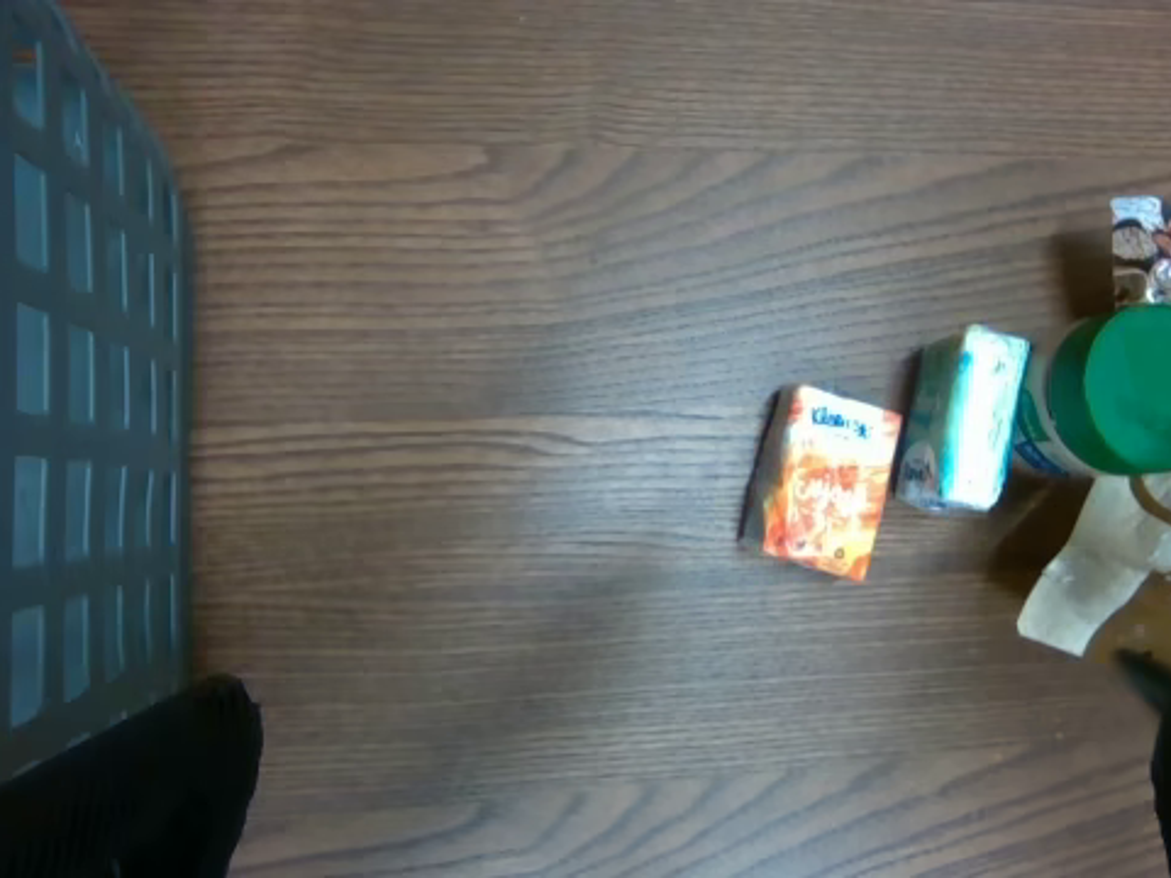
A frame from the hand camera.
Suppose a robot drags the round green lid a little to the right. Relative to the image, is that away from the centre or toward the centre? away from the centre
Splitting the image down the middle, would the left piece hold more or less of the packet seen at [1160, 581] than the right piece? less
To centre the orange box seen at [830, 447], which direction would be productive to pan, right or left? right
